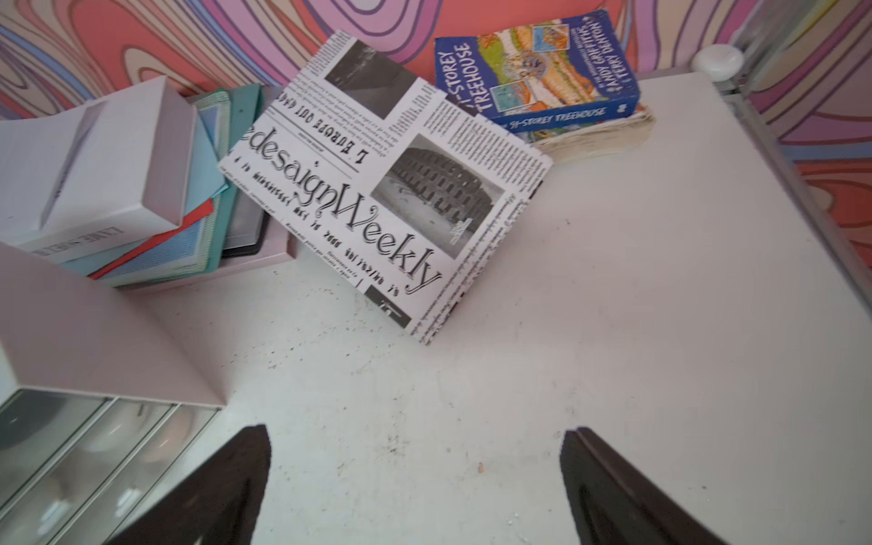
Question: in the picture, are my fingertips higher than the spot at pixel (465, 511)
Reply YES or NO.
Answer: YES.

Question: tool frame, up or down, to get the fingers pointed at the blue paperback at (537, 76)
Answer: In the gripper frame, the vertical direction toward the blue paperback at (537, 76) is up.

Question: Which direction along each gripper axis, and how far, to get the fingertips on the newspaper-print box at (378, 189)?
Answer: In the end effector's own frame, reaching the newspaper-print box at (378, 189) takes a move of 0.041 meters to the left, 0.028 meters up and 0.212 meters forward.

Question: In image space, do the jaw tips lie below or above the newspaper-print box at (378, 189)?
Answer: In the photo, the jaw tips are below the newspaper-print box at (378, 189).

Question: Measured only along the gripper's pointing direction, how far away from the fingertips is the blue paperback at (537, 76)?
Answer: The along-axis distance from the fingertips to the blue paperback at (537, 76) works out to 0.324 meters.

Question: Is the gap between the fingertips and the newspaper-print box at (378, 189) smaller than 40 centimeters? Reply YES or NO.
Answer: YES

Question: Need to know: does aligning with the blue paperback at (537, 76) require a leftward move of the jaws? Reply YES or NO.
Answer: NO

